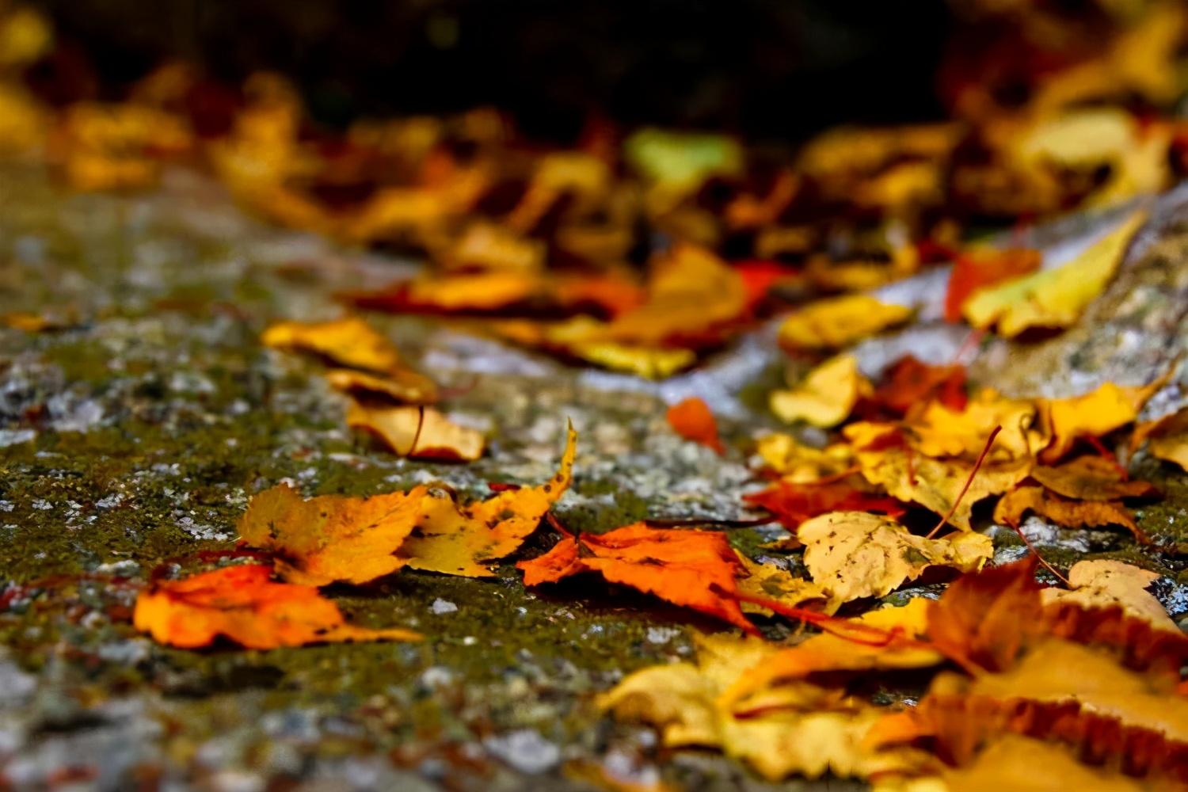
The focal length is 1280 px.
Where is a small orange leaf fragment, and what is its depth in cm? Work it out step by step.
Location: (246, 611)
Edge pixels: (137, 602), (420, 635)
Span in the image = √((420 − 137)² + (635 − 602)²) = 285 px
True span ≈ 4.9 cm
Depth = focal length × true span ÷ span in the image = 1280 × 4.9 ÷ 285 = 22.0 cm
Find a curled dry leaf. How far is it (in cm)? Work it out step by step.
Location: (757, 720)
Edge pixels: (622, 682), (928, 763)
Span in the image = √((928 − 622)² + (763 − 682)²) = 317 px
True span ≈ 5.3 cm
Depth = focal length × true span ÷ span in the image = 1280 × 5.3 ÷ 317 = 21.4 cm
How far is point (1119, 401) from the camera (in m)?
0.299
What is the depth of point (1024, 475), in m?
0.286
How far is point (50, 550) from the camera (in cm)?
24.2
